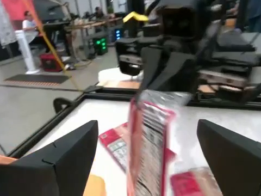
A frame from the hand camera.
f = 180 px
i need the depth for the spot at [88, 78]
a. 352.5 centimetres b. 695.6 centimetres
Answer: a
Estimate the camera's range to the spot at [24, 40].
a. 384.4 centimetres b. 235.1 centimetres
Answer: a
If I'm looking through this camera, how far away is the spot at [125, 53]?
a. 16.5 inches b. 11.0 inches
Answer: b
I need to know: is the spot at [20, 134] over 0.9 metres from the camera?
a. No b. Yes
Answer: b
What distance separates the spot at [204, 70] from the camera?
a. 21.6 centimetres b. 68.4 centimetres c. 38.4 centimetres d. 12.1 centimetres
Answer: a
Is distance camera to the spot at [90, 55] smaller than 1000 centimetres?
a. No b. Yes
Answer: b
